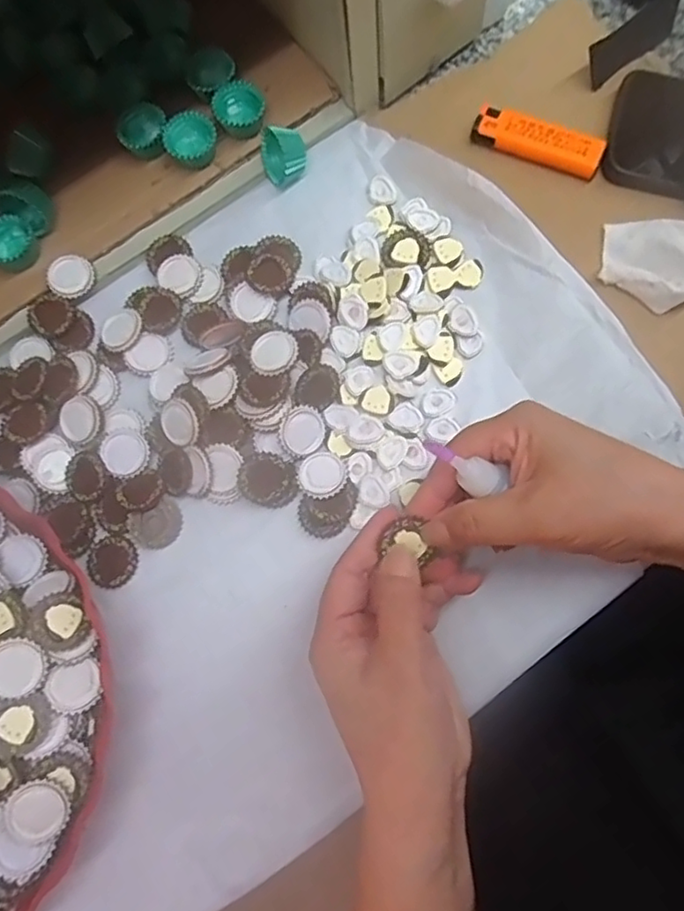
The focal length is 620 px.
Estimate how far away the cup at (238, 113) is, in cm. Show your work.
Endpoints: (238, 79), (238, 139)
True size ≈ 3.8 cm
Apparent size = 139 - 79 = 60 px
Depth = focal length * true size / apparent size = 620 * 3.8 / 60 = 39.3 cm
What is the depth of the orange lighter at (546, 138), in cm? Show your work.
Endpoints: (475, 120), (600, 162)
True size ≈ 8.1 cm
Apparent size = sqrt((600 - 475)^2 + (162 - 120)^2) = 132 px
Depth = focal length * true size / apparent size = 620 * 8.1 / 132 = 38.0 cm
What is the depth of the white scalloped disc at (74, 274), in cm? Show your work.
Endpoints: (46, 277), (96, 277)
True size ≈ 3.1 cm
Apparent size = 96 - 46 = 50 px
Depth = focal length * true size / apparent size = 620 * 3.1 / 50 = 38.4 cm
